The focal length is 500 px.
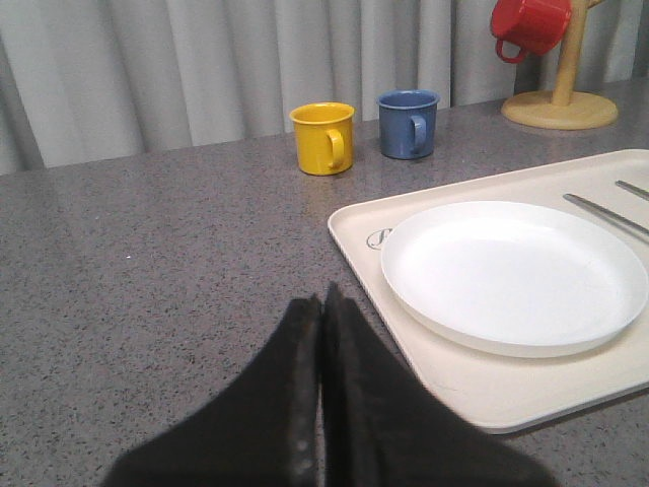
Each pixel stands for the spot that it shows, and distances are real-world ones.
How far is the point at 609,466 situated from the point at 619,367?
0.239 feet

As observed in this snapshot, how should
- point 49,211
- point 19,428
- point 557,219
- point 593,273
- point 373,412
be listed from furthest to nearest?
point 49,211 > point 557,219 > point 593,273 > point 19,428 > point 373,412

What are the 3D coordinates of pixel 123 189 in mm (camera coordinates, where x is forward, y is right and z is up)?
(605, -245, 39)

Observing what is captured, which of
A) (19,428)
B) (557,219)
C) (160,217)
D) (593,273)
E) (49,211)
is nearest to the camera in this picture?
(19,428)

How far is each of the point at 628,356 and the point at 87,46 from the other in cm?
65.7

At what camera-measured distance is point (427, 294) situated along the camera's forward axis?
1.245 feet

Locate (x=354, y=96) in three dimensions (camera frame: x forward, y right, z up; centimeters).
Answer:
(77.2, 4.5, 19.2)

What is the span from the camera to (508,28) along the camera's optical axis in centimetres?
65.9

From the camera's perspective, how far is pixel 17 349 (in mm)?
362

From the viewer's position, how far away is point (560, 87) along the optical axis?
72.8 cm

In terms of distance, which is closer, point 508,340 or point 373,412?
point 373,412

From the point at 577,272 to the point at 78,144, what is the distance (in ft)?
2.05

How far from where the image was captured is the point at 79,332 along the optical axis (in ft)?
1.23

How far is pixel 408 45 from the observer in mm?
763

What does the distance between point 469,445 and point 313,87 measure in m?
0.71

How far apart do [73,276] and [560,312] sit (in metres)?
0.40

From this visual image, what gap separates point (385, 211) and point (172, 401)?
0.28 metres

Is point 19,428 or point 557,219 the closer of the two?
point 19,428

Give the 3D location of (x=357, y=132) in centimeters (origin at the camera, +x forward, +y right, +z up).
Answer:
(73.7, 4.8, 13.1)

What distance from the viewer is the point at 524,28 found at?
65.1cm

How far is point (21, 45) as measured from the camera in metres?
0.61

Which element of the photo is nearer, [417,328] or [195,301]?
[417,328]

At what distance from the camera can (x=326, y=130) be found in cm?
56.5
